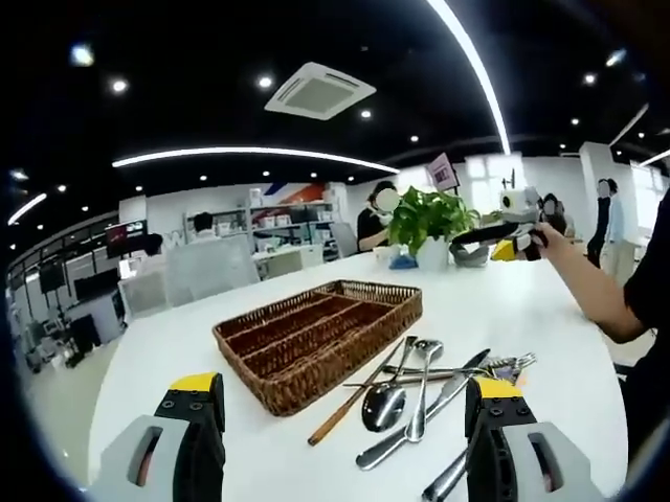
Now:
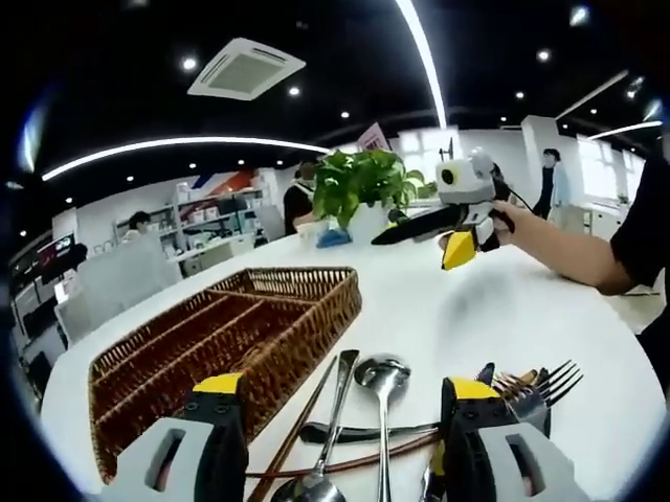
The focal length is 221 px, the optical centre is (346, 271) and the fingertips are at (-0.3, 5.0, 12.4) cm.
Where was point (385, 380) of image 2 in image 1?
[432, 348]
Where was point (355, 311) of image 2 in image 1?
[418, 316]
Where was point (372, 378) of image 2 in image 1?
[424, 346]
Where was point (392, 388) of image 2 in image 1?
[435, 351]
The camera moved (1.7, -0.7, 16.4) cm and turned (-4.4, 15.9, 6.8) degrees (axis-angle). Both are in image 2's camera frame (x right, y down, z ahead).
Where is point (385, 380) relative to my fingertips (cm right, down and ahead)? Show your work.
Same point in image 1: (432, 348)
Lens distortion: small
With the camera's turn undone = (432, 348) rotated by (4.4, -15.9, -6.8) degrees = (372, 319)
Disparity in y = 319 - 380 = -61 px
Pixels from centre = 319 - 271 = 48 px
Depth = (focal length · move down - pixels from centre · move ahead) / disparity = (221 · (-0.7) - 48 · 16.4) / (-61) = (-154.7 - 787.2) / (-61) = -941.9 / (-61) = 15.4 cm
Right of the camera ≈ 3.0 cm
Down from the camera ≈ 8.5 cm
Offset = (right, down, depth) - fingertips = (3.0, 8.5, 15.4) - (-0.3, 5.0, 12.4) = (3.3, 3.5, 3.0) cm
Between the fingers? no
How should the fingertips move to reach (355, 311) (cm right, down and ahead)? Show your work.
Same point in image 1: (418, 316)
Lens distortion: too large to triangulate
Depth ≈ 27.3 cm
Right of the camera = (x - centre x) · depth / focal length = (355 - 346) · 27.3 / 221 = 1.1 cm
Down from the camera = (y - centre y) · depth / focal length = (311 - 271) · 27.3 / 221 = 4.9 cm
Offset = (right, down, depth) - fingertips = (1.1, 4.9, 27.3) - (-0.3, 5.0, 12.4) = (1.4, -0.1, 14.9) cm
Between the fingers? no
